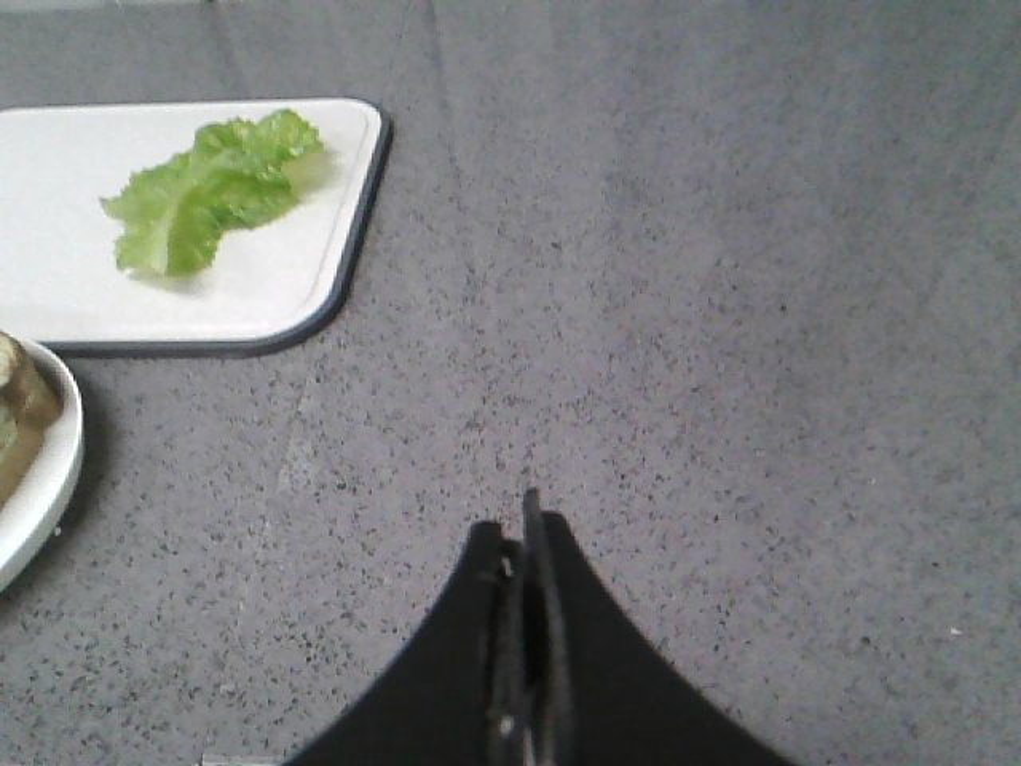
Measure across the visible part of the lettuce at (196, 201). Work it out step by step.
Real span ≈ 13.6 cm
Endpoints: (117, 256), (309, 124)
Span in pixels = √((309 - 117)² + (256 - 124)²) = 233 px
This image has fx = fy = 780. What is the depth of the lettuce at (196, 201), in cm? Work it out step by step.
Depth = focal length × real span / span in pixels = 780 × 13.6 / 233 = 45.5 cm
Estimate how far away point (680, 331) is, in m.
0.391
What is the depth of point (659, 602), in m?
0.298
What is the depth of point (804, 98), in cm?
52.5
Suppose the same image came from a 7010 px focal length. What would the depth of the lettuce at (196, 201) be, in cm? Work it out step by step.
Depth = focal length × real span / span in pixels = 7010 × 13.6 / 233 = 409.2 cm
